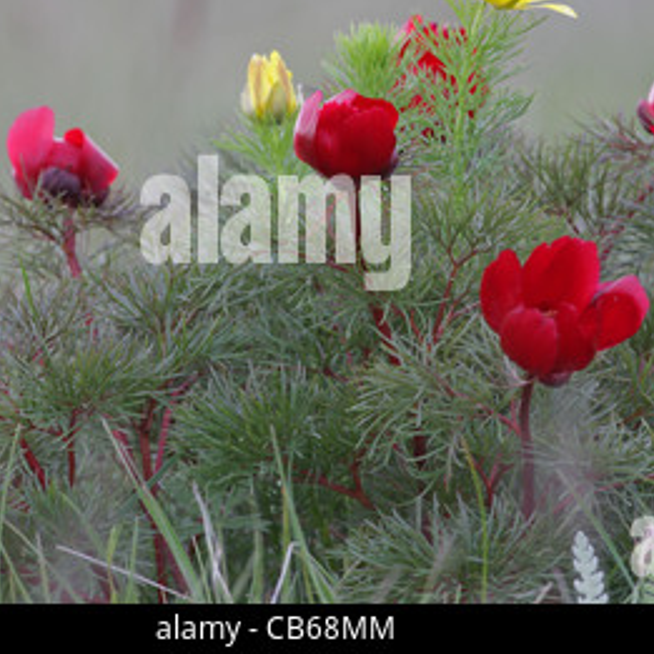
- Which is nearer to us in this shot, the yellow flower bud at (269,88) or the red peony bloom facing camera at (560,309)? Tell me briefly.
- Going with the red peony bloom facing camera.
- Estimate the distance from the camera to point (580,472). A rough figure will do. Tell me briefly.
- The depth is 0.71 m.
- Has point (33,389) got more than 1 m of space between it and the camera?
- No.
- Report the depth value at point (359,487). A rough figure will do. Tell me briefly.
- Its depth is about 0.75 m.
